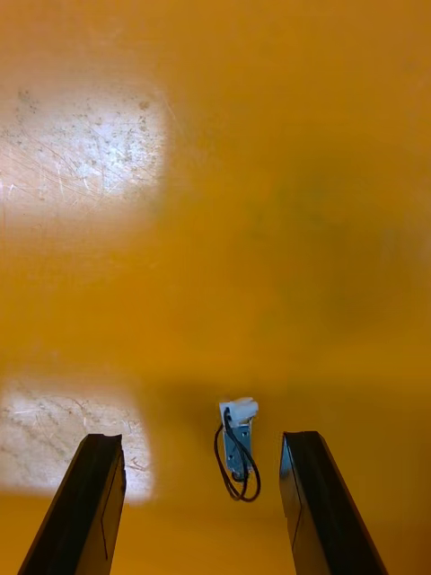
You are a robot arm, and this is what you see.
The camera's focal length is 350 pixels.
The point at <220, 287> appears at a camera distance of 0.13 m.
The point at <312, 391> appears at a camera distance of 0.14 m.
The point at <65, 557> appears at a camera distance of 0.06 m.
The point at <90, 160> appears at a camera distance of 0.12 m.
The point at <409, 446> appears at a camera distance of 0.14 m.
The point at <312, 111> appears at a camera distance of 0.11 m.
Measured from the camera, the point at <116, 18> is 0.11 m away.
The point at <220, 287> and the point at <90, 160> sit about 0.06 m from each other.
